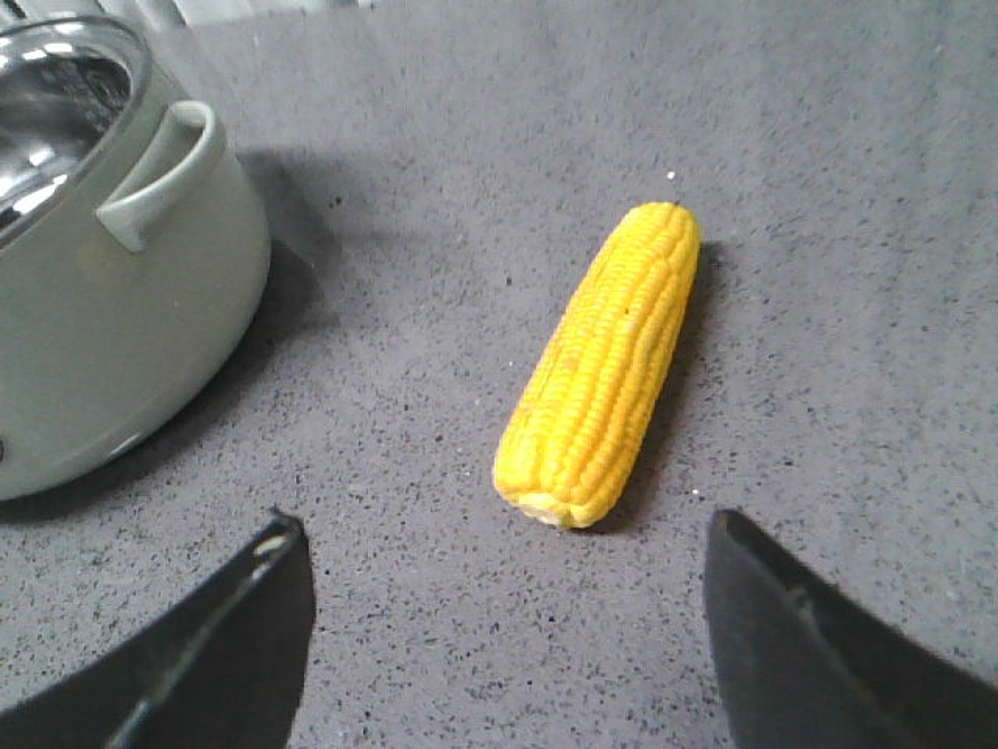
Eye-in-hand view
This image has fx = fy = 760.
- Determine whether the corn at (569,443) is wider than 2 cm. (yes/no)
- yes
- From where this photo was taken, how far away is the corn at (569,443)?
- 27.7 cm from the camera.
